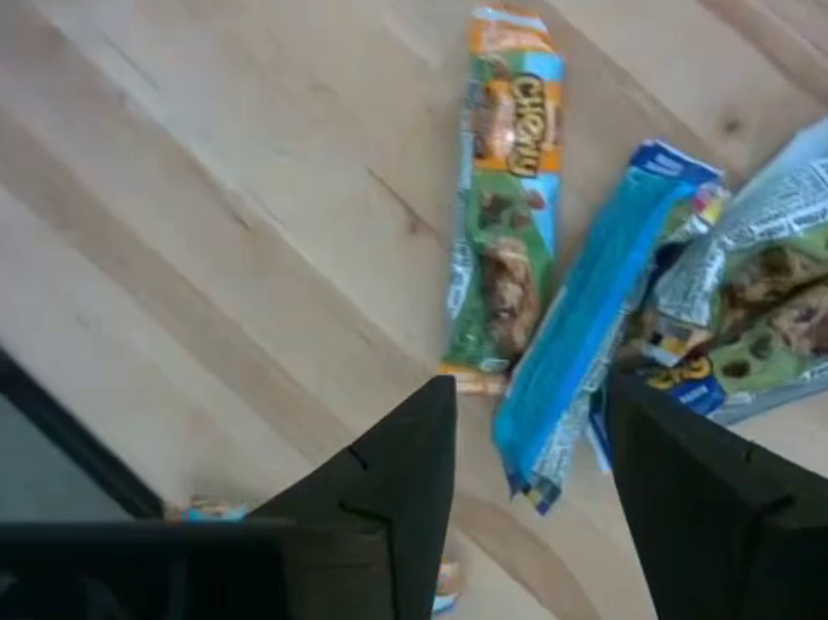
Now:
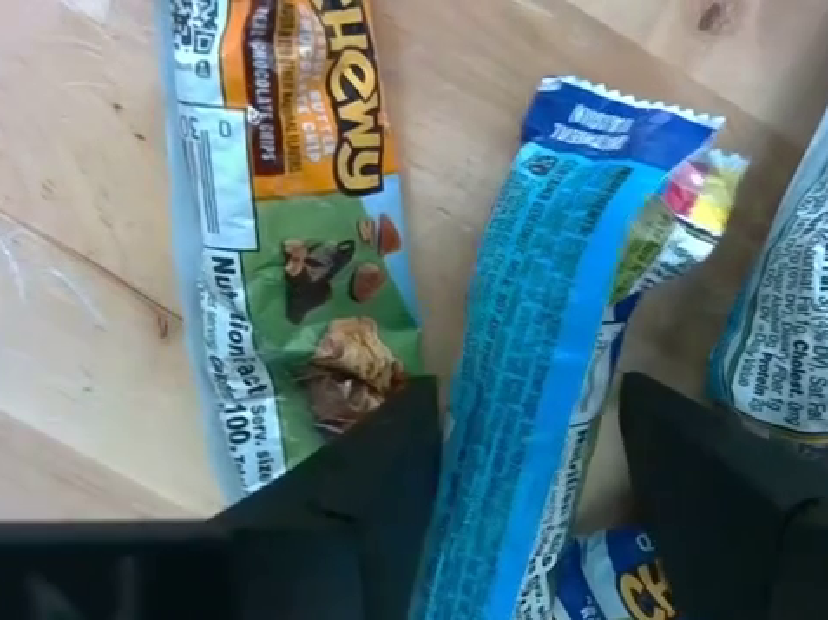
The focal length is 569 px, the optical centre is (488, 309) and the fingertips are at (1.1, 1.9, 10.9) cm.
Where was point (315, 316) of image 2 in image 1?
[491, 229]
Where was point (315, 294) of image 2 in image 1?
[492, 218]
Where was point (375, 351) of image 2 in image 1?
[518, 255]
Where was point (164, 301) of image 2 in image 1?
[418, 211]
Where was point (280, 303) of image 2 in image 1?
[483, 219]
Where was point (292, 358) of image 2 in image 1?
[478, 246]
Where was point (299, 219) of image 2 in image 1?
[490, 182]
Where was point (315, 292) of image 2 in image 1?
[493, 217]
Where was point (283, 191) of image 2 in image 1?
[484, 167]
